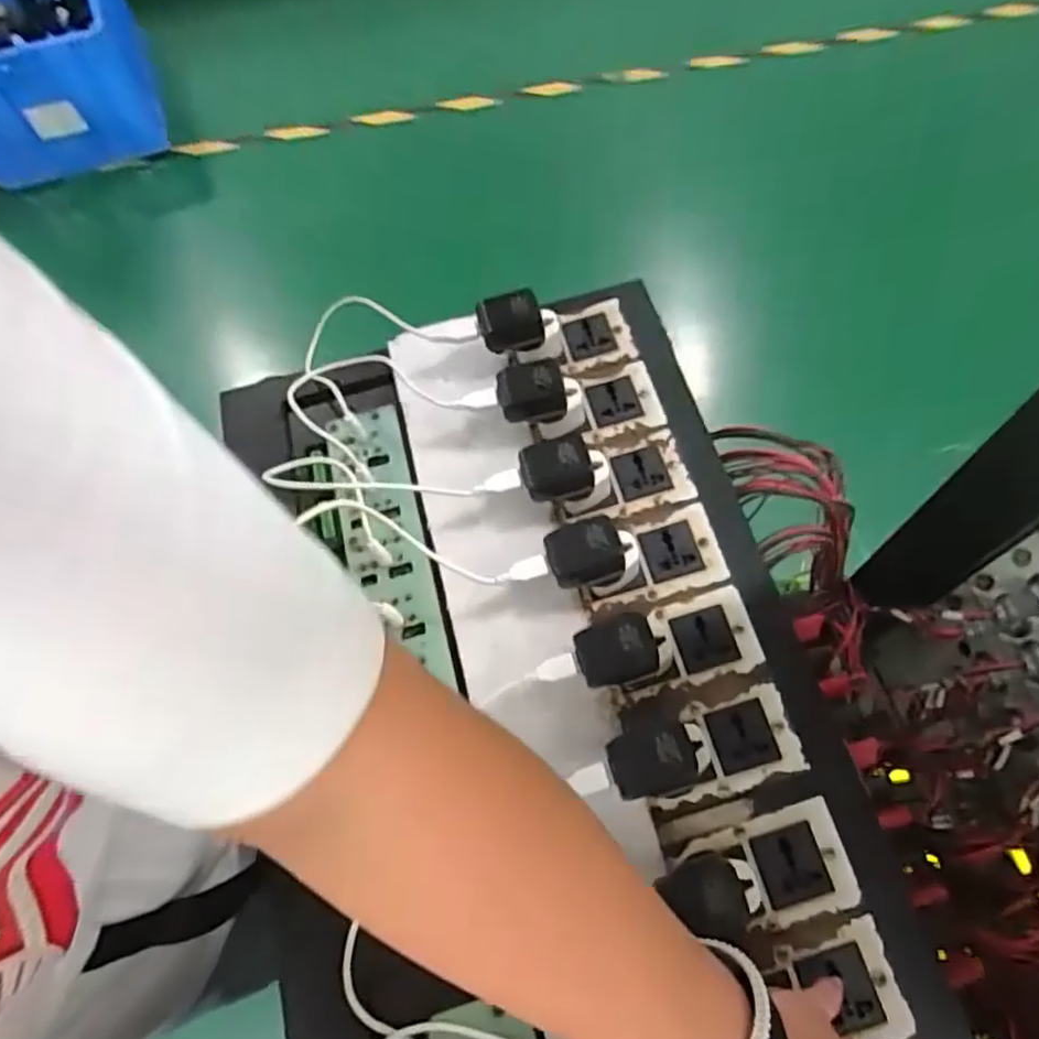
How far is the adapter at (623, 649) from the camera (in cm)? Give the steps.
Edges: (574, 649), (659, 650)
Real size ≈ 5.4 cm
Apparent size = sqrt((659 - 574)^2 + (650 - 649)^2) = 85 px
Focal length ≈ 700 px
Distance from the camera = focal length * real size / apparent size = 700 * 5.4 / 85 = 44.5 cm
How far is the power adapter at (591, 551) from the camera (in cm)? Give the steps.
Edges: (544, 547), (628, 547)
Real size ≈ 5.6 cm
Apparent size = 628 - 544 = 84 px
Distance from the camera = focal length * real size / apparent size = 700 * 5.6 / 84 = 46.7 cm
